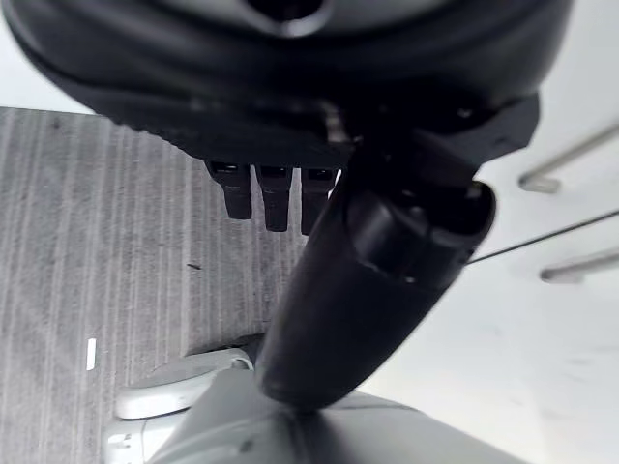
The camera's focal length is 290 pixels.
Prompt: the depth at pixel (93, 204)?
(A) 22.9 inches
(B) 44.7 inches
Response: (A)

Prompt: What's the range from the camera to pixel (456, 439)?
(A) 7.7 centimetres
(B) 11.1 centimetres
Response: (A)

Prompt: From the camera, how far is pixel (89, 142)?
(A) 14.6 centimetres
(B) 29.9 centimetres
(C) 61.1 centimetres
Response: (C)

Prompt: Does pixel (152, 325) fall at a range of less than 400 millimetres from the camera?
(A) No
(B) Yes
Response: (A)

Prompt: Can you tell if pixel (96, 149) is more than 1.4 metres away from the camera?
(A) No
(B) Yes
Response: (A)

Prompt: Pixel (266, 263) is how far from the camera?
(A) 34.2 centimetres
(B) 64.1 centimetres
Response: (B)

